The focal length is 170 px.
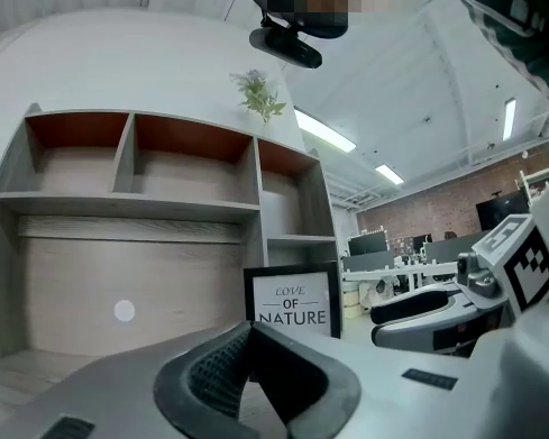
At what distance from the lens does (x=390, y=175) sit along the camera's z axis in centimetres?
356.0

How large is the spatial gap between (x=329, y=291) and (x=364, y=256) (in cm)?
270.1

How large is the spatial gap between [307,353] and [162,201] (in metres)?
0.325

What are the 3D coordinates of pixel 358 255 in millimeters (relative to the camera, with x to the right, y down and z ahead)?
(1386, 560, 2644)

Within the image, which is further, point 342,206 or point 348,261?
point 342,206

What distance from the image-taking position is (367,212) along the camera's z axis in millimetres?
5716

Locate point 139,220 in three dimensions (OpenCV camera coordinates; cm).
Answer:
(-32.3, -0.5, 33.6)

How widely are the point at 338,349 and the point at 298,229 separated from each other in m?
0.573

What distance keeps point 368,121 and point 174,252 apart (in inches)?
131.63

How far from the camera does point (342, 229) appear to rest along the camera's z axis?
5337 millimetres

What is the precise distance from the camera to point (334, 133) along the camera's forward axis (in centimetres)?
217.0

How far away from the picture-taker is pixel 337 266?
266 millimetres

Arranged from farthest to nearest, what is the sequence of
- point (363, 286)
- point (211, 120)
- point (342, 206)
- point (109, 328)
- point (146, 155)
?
point (342, 206) → point (363, 286) → point (211, 120) → point (146, 155) → point (109, 328)

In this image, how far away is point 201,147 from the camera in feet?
1.505

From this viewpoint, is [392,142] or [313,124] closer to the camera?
[313,124]

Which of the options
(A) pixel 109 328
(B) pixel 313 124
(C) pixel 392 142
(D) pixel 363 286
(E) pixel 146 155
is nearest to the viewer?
(A) pixel 109 328

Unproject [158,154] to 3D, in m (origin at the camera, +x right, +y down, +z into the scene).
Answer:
(-0.332, -0.202, 0.423)

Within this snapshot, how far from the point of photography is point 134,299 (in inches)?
11.38

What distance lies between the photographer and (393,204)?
5.001 m

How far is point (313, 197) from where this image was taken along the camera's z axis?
614mm

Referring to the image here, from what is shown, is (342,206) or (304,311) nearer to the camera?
(304,311)

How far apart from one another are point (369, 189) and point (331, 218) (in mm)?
5077

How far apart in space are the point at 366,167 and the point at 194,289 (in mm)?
4350
